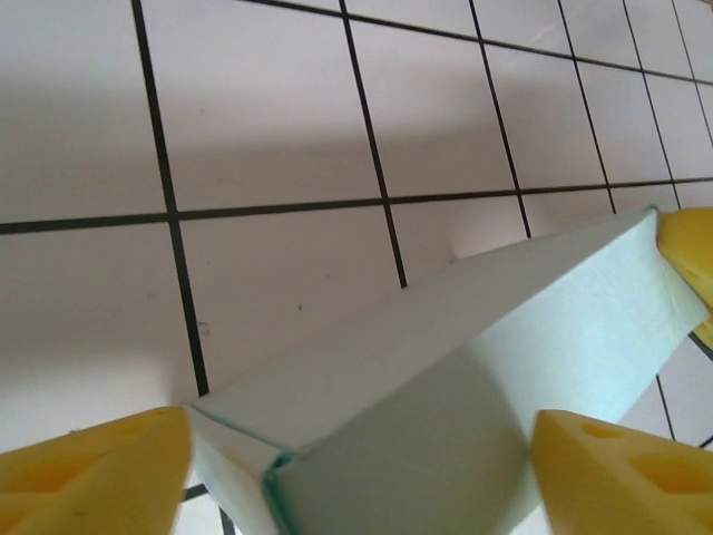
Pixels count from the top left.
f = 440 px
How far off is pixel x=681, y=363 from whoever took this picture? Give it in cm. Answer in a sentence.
In this image, the depth of pixel x=681, y=363 is roughly 32.6 cm.
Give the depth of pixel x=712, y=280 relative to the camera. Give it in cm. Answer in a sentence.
In this image, the depth of pixel x=712, y=280 is roughly 13.1 cm.
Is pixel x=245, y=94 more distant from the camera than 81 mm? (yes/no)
Yes
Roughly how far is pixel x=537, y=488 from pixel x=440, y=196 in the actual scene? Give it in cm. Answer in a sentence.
From pixel x=537, y=488 to pixel x=440, y=196 it is 16.5 cm.
